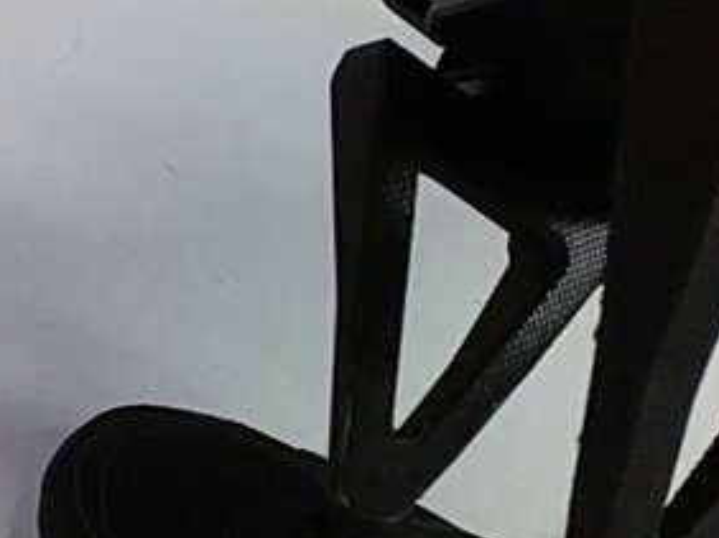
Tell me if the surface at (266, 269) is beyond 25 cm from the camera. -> Yes
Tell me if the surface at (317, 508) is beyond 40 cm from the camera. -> No
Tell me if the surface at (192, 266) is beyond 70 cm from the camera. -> No
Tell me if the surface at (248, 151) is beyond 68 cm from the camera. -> No
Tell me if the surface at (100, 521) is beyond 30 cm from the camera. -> No
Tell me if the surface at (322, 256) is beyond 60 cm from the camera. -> No
